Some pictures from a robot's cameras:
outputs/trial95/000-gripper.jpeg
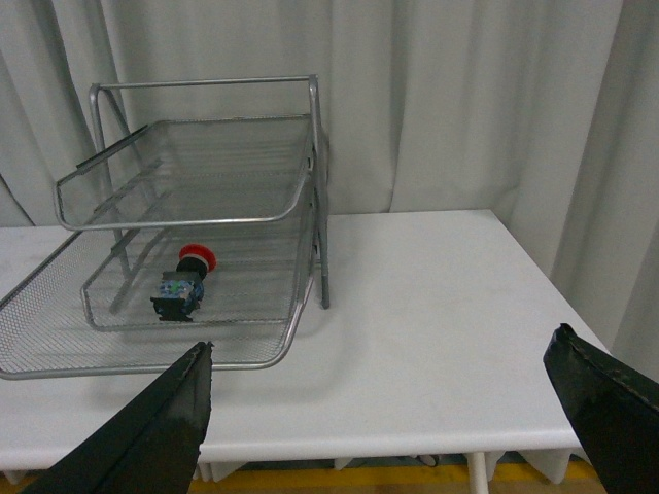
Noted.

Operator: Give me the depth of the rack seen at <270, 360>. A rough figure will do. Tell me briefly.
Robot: Close to 313 millimetres.
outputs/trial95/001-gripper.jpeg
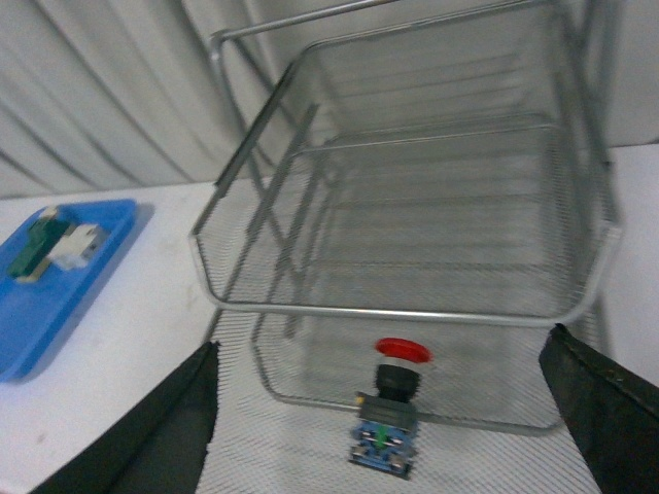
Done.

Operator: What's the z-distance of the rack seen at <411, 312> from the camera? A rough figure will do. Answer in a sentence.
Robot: I'd say 244 millimetres.
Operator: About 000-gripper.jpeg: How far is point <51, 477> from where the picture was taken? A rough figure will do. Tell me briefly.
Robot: Close to 61 millimetres.
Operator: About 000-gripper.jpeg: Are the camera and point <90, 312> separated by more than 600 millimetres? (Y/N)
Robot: N
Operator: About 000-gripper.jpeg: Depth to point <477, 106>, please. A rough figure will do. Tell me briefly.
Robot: 645 millimetres.
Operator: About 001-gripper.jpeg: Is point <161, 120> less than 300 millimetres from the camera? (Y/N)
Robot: N
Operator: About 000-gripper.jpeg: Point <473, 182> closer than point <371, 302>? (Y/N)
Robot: N
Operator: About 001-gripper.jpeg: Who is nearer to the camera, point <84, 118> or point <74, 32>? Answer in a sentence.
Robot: That would be point <74, 32>.
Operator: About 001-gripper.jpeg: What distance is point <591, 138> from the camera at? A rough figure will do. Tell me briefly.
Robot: About 247 millimetres.
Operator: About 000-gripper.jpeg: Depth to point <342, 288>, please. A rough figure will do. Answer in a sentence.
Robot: Point <342, 288> sits about 558 millimetres away.
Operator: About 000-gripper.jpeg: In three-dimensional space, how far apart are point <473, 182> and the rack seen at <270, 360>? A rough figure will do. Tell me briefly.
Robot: Around 544 millimetres, point to point.
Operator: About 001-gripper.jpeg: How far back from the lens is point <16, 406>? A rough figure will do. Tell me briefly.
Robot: Estimated at 488 millimetres.
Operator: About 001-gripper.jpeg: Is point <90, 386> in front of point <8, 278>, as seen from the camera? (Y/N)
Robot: Y
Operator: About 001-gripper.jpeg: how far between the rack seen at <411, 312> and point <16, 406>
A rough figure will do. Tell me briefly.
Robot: About 512 millimetres apart.
